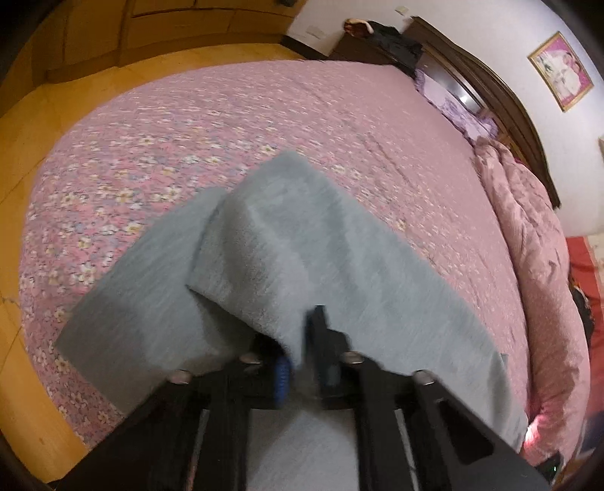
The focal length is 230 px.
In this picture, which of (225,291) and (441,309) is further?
(441,309)

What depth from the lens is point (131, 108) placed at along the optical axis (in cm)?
13.0

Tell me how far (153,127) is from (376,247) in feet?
0.621

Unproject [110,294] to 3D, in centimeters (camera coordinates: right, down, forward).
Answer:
(-9.2, 2.0, 8.2)

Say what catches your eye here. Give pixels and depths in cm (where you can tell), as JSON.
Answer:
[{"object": "dark wooden headboard", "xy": [491, 87]}, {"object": "pink quilt", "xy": [529, 227]}, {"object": "pink flowered bed", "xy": [264, 113], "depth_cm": 19.0}]

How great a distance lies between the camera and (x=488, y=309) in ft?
0.848

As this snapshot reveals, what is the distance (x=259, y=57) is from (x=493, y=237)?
1757 millimetres

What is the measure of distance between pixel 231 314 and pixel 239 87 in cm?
23.3

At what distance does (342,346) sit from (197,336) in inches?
2.59

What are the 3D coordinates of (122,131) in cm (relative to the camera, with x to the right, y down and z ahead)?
(-13.6, -9.3, 11.7)

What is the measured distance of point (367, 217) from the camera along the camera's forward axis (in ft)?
0.533

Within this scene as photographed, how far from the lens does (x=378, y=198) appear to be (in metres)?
0.208

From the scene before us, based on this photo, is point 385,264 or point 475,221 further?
point 475,221

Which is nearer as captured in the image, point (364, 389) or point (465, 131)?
point (364, 389)

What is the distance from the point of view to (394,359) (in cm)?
12.8

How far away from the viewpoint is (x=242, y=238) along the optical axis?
0.110m

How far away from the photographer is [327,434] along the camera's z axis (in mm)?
97

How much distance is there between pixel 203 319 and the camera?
0.330 ft
